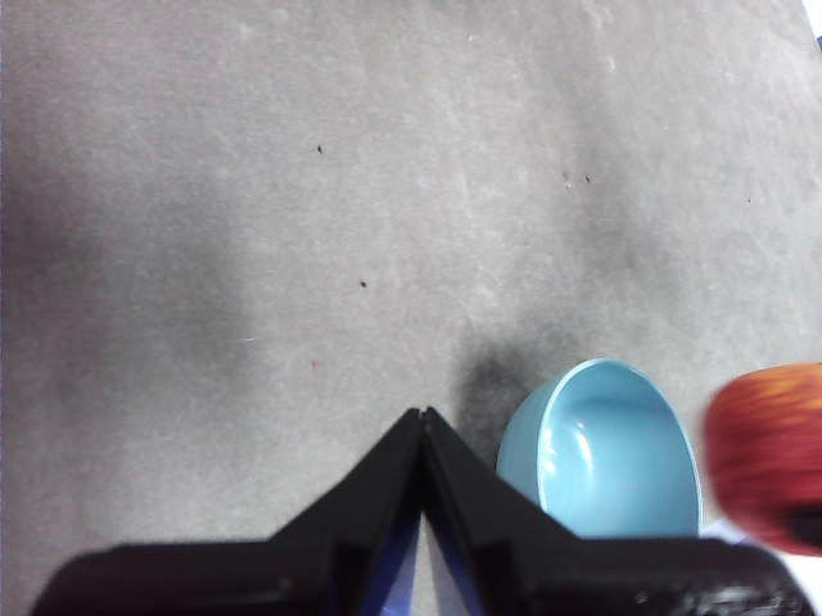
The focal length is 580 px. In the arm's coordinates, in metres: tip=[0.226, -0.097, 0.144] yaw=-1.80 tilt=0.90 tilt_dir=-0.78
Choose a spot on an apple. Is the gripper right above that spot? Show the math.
Apple: at (763, 417)
Where the gripper would land: (233, 491)
Gap right in the picture ~ 0.177 m
Gap up in the picture ~ 0.028 m
Picture right, in the arm's axes = (cos(yaw), sin(yaw)) = (cos(-1.80), sin(-1.80)) = (-0.227, -0.974)
Picture up, in the arm's axes = (-sin(yaw), cos(yaw)) = (0.974, -0.227)
Move = gap right * picture right + gap up * picture up = 0.177 * (-0.227, -0.974) + 0.028 * (0.974, -0.227) = (-0.013, -0.179) m
New position = tip + move = (0.226, -0.097) + (-0.013, -0.179) = (0.213, -0.276) m
Distance to move = sqrt((-0.013)**2 + (-0.179)**2) = 0.179 m
Lined up (within 0.02 m)? 0.179 >= 0.02, so no
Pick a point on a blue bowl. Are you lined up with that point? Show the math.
Blue bowl: at (595, 448)
Where the gripper would land: (233, 491)
Gap right in the picture ~ 0.211 m
Gap up in the picture ~ 0.032 m
Picture right, in the arm's axes = (cos(yaw), sin(yaw)) = (cos(-1.80), sin(-1.80)) = (-0.227, -0.974)
Picture up, in the arm's axes = (-sin(yaw), cos(yaw)) = (0.974, -0.227)
Move = gap right * picture right + gap up * picture up = 0.211 * (-0.227, -0.974) + 0.032 * (0.974, -0.227) = (-0.017, -0.213) m
New position = tip + move = (0.226, -0.097) + (-0.017, -0.213) = (0.209, -0.310) m
Distance to move = sqrt((-0.017)**2 + (-0.213)**2) = 0.214 m
Lined up (within 0.02 m)? 0.214 >= 0.02, so no
